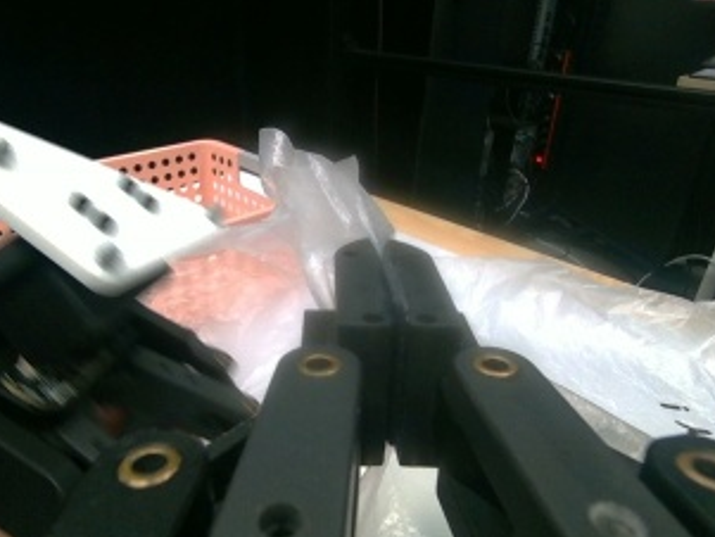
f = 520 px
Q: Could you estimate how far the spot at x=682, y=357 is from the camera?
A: Roughly 0.335 meters from the viewpoint.
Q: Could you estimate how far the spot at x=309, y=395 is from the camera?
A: Roughly 0.067 meters from the viewpoint.
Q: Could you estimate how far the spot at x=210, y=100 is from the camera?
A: Roughly 1.328 meters from the viewpoint.
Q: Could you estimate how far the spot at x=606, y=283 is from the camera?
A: Roughly 0.464 meters from the viewpoint.
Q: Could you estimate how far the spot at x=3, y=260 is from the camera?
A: Roughly 0.122 meters from the viewpoint.
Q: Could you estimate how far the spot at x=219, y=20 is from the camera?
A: Roughly 1.272 meters from the viewpoint.
